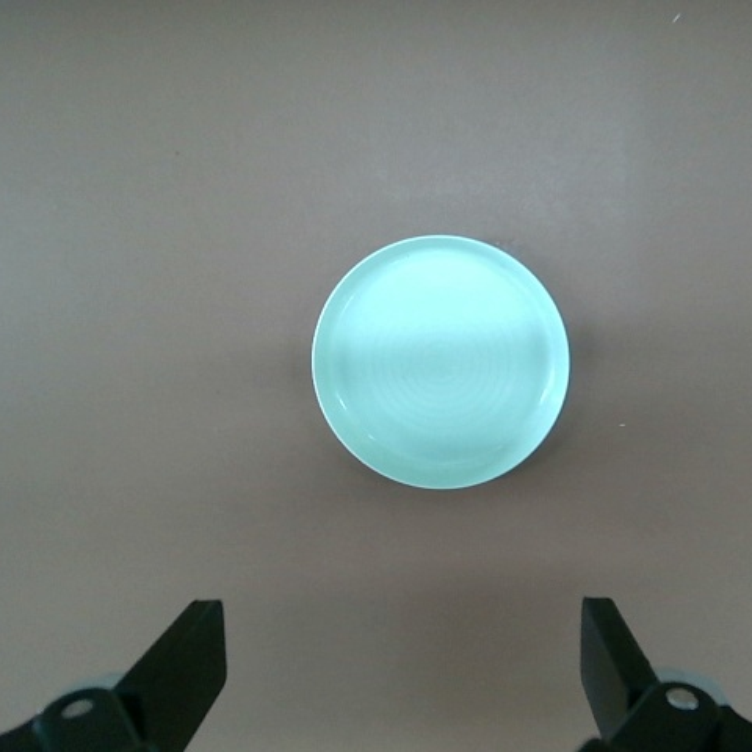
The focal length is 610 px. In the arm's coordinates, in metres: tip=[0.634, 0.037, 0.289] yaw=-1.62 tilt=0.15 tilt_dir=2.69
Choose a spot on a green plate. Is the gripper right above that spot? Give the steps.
Green plate: pixel (442, 351)
Spot straight below the gripper: (450, 379)
Offset right in the picture: about -0.006 m
Offset up in the picture: about 0.022 m
Picture right, in the arm's axes = (cos(yaw), sin(yaw)) = (cos(-1.62), sin(-1.62)) = (-0.049, -0.999)
Picture up, in the arm's axes = (-sin(yaw), cos(yaw)) = (0.999, -0.049)
Move = offset right * picture right + offset up * picture up = -0.006 * (-0.049, -0.999) + 0.022 * (0.999, -0.049) = (0.022, 0.005) m
Target = tip + move = (0.634, 0.037) + (0.022, 0.005) = (0.656, 0.042) m
Length of the move = sqrt(0.022^2 + 0.005^2) = 0.023 m
Lined up (within 0.02 m)? 0.023 >= 0.02, so no
